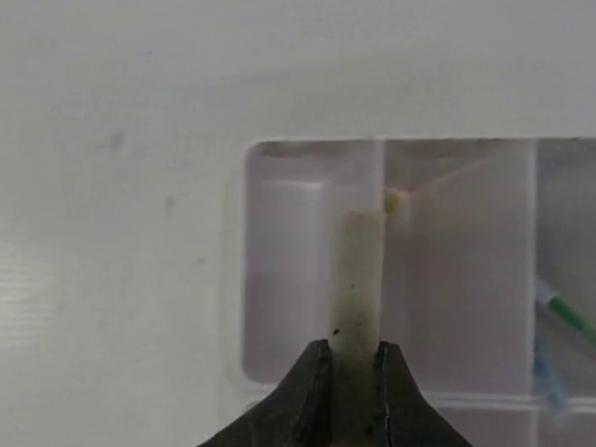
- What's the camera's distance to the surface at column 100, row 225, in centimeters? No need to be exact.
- 29 centimeters
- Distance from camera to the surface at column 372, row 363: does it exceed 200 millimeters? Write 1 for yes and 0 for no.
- 0
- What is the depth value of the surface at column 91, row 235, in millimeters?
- 287 millimeters
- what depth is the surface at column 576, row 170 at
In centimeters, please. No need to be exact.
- 23 centimeters
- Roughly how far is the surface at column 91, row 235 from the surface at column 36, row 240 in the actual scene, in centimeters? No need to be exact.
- 2 centimeters
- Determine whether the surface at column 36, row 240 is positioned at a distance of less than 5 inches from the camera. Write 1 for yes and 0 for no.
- 0
